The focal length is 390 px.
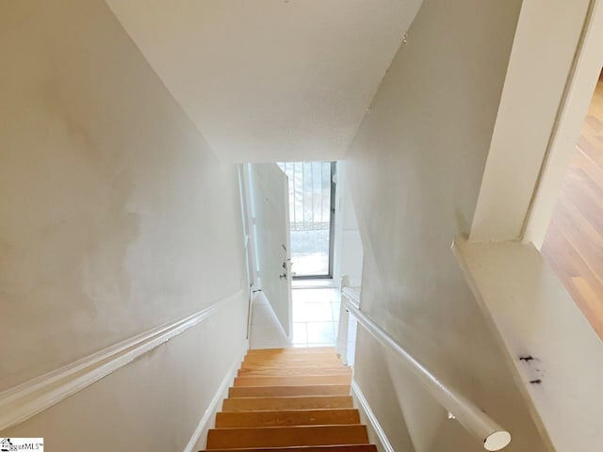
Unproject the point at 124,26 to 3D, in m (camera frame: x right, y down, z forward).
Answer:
(-0.53, -0.60, 1.17)

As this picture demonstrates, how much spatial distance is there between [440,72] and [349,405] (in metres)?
2.22

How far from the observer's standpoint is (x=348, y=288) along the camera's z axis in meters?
3.51

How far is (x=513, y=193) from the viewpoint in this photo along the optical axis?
751 millimetres

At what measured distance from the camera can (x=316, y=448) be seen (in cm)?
195

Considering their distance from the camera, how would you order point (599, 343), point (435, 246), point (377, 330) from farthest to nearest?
point (377, 330) > point (435, 246) > point (599, 343)

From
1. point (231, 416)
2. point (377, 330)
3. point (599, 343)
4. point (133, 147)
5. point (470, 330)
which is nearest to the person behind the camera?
point (599, 343)

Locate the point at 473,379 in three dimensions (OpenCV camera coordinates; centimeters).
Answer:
(38, 34, 86)

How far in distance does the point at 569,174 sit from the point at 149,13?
1.39 m

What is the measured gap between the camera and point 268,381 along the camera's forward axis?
316cm

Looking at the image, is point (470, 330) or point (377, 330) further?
point (377, 330)

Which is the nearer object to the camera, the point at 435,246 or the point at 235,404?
the point at 435,246

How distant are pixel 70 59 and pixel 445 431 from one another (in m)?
1.32

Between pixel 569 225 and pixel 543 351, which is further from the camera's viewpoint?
pixel 569 225

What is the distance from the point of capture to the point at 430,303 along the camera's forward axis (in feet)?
3.65

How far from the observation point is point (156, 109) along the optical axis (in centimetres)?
146

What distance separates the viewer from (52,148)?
82 centimetres

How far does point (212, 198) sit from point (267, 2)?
161 centimetres

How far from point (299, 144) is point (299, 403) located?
1.68m

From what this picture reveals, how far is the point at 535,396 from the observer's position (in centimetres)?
60

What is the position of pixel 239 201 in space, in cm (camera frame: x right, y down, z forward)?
(-65, -26, 413)

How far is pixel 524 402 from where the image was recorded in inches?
26.1

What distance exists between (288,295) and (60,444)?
10.6 feet
